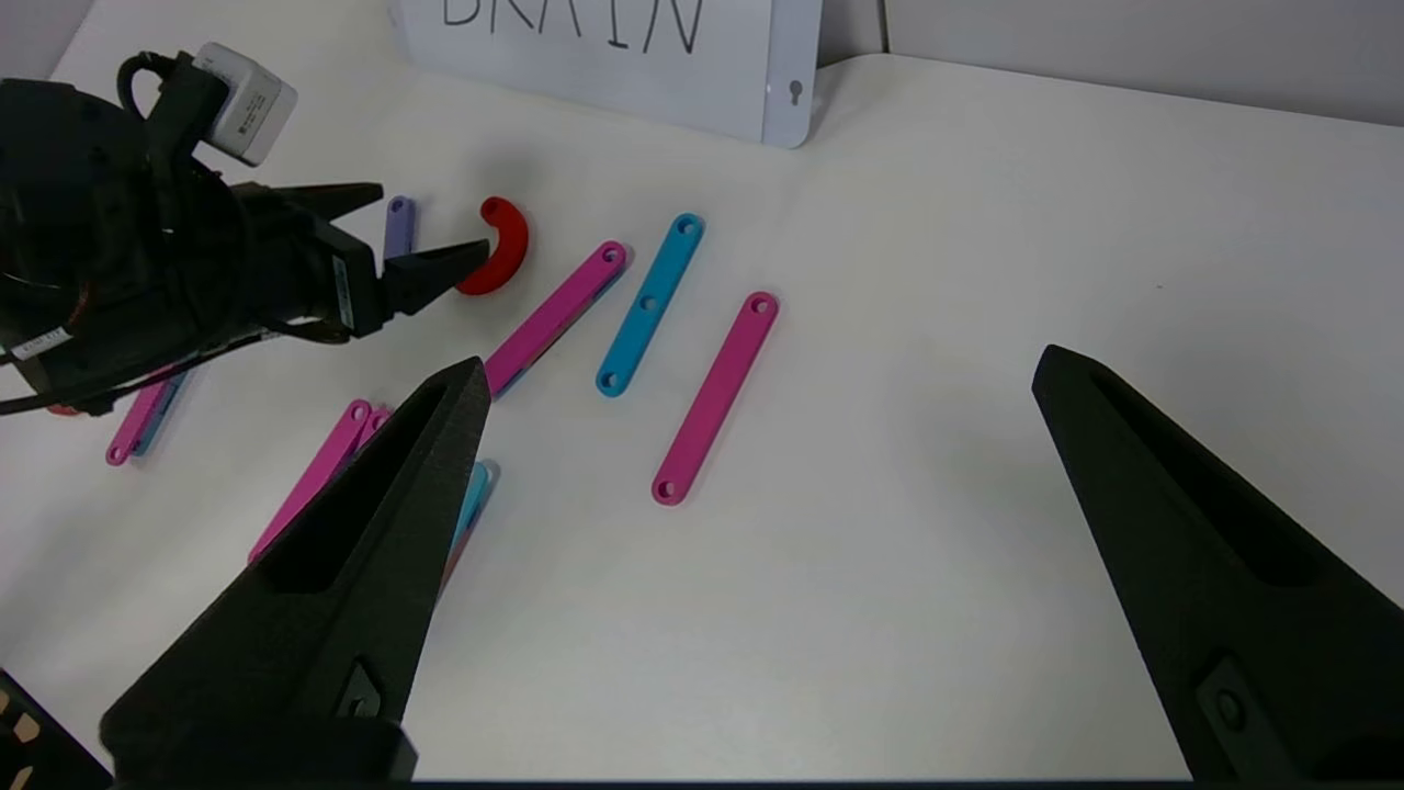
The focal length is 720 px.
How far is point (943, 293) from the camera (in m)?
0.374
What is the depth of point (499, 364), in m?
0.436
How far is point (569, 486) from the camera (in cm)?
41.1
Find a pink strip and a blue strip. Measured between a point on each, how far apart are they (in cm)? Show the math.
Pink strip: at (758, 314), depth ≈ 39.6 cm
Blue strip: at (684, 232), depth ≈ 42.9 cm
Difference in the image plane ≈ 6.8 cm
Depth difference = 42.9 - 39.6 = 3.3 cm
Straight-line distance = √(difference in the image plane² + depth difference²) = √(6.8² + 3.3²) = 7.6 cm
